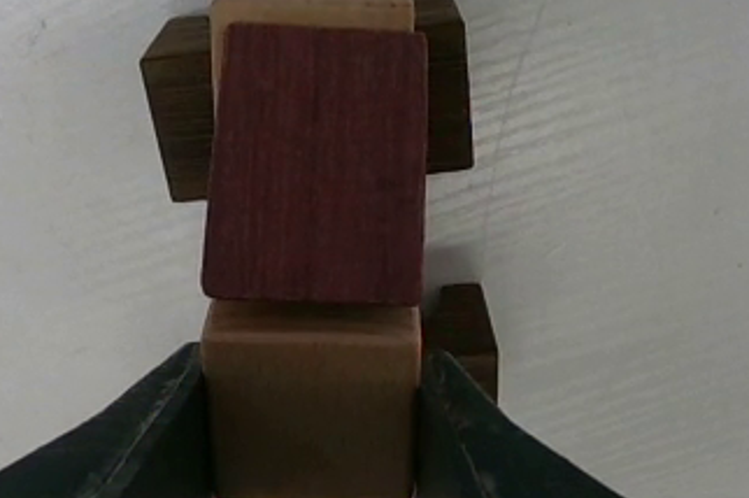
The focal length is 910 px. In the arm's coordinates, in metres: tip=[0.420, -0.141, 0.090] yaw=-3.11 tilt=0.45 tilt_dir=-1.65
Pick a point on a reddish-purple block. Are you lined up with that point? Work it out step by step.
Reddish-purple block: at (322, 110)
Going straight down, the gripper lands at: (317, 366)
Gap right in the picture ≈ 0.000 m
Gap up in the picture ≈ 0.044 m
Picture right, in the arm's axes = (cos(yaw), sin(yaw)) = (cos(-3.11), sin(-3.11)) = (-1.000, -0.032)
Picture up, in the arm's axes = (-sin(yaw), cos(yaw)) = (0.032, -1.000)
Move = gap right × picture right + gap up × picture up = 0.000 × (-1.000, -0.032) + 0.044 × (0.032, -1.000) = (0.001, -0.044) m
Goal = tip + move = (0.420, -0.141) + (0.001, -0.044) = (0.421, -0.185) m
Distance to move = √(0.001² + (-0.044)²) = 0.044 m
Lined up (within 0.02 m)? 0.044 ≥ 0.02, so no
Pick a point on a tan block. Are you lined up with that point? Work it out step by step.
Tan block: at (310, 387)
Going straight down, the gripper lands at: (317, 366)
Gap right in the picture ≈ -0.002 m
Gap up in the picture ≈ 0.009 m, after correcting for the viewing angle (in raw pixels, the point is below the landing spot)
Picture right, in the arm's axes = (cos(yaw), sin(yaw)) = (cos(-3.11), sin(-3.11)) = (-1.000, -0.032)
Picture up, in the arm's axes = (-sin(yaw), cos(yaw)) = (0.032, -1.000)
Move = gap right × picture right + gap up × picture up = -0.002 × (-1.000, -0.032) + 0.009 × (0.032, -1.000) = (0.002, -0.009) m
Goal = tip + move = (0.420, -0.141) + (0.002, -0.009) = (0.422, -0.150) m
Distance to move = √(0.002² + (-0.009)²) = 0.009 m
Lined up (within 0.02 m)? 0.009 < 0.02, so yes
